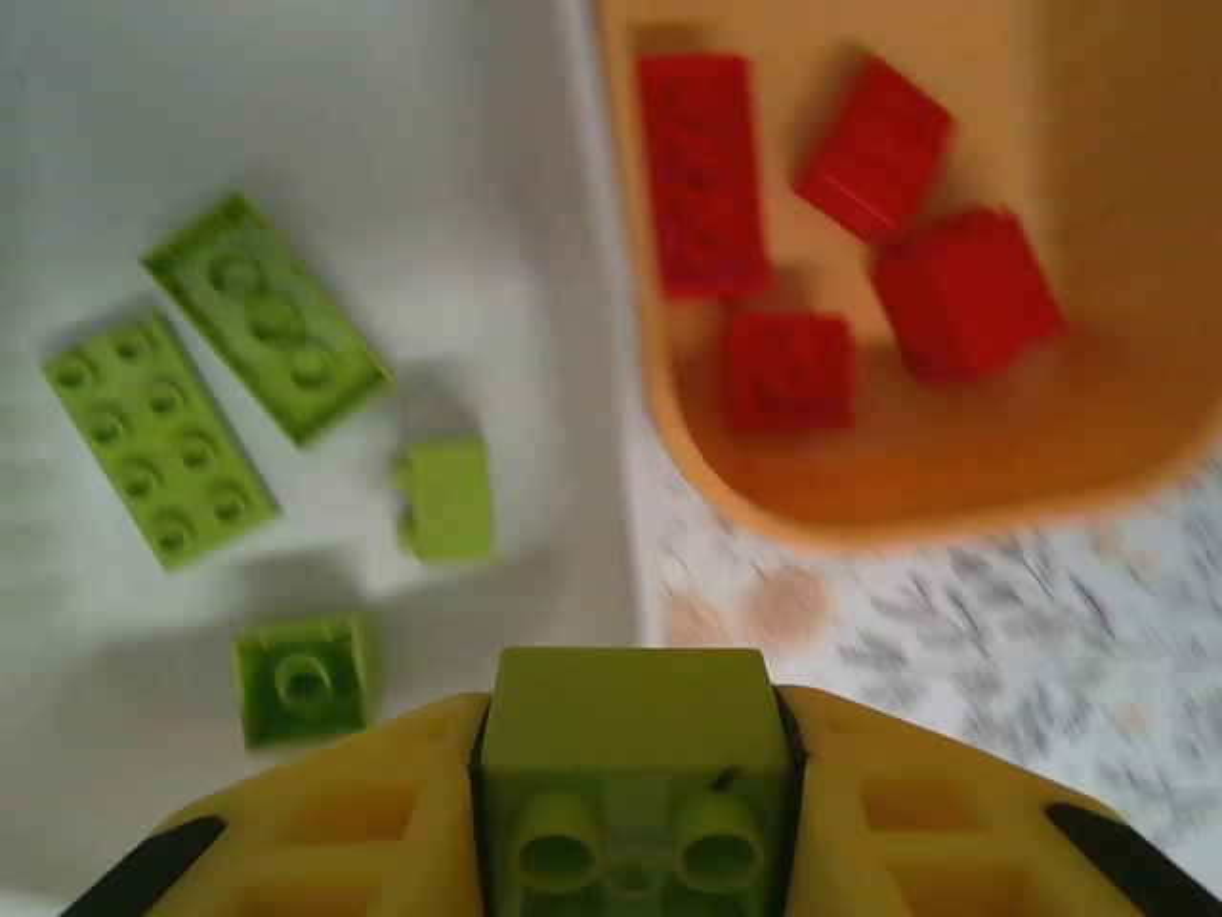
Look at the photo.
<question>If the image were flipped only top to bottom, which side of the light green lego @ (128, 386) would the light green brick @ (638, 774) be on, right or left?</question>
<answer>right</answer>
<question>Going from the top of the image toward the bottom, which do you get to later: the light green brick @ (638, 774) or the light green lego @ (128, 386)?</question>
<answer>the light green brick</answer>
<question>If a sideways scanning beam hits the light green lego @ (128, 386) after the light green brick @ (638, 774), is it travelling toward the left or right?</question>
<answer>left</answer>
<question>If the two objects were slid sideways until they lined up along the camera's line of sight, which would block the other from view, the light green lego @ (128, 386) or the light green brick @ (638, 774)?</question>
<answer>the light green brick</answer>
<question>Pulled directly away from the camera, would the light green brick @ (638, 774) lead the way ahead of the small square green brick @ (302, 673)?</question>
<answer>no</answer>
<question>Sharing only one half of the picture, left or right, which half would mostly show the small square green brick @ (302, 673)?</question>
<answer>left</answer>
